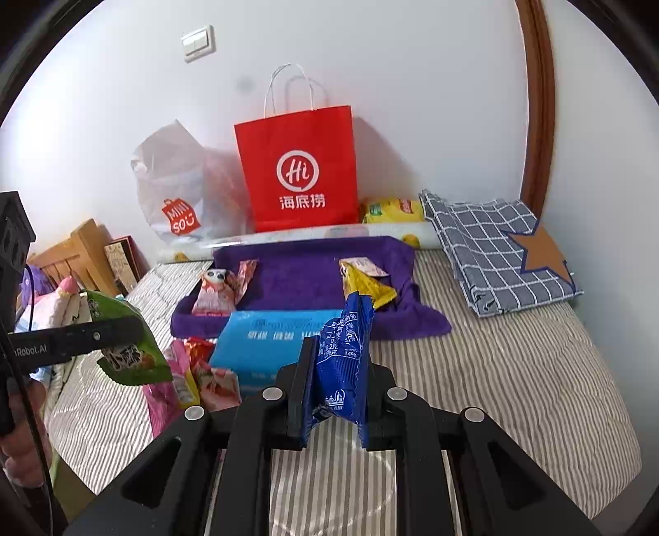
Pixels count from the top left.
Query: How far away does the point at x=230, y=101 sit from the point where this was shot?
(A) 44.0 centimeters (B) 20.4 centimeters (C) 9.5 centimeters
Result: (A)
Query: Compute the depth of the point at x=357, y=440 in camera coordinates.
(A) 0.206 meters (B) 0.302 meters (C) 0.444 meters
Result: (A)
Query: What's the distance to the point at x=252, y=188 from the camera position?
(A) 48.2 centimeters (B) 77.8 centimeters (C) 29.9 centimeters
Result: (A)
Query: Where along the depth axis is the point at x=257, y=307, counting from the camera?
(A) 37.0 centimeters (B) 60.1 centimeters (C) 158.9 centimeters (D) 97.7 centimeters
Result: (A)
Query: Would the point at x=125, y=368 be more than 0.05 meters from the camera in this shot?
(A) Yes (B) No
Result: (A)
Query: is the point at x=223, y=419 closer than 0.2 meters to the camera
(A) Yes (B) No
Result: (A)
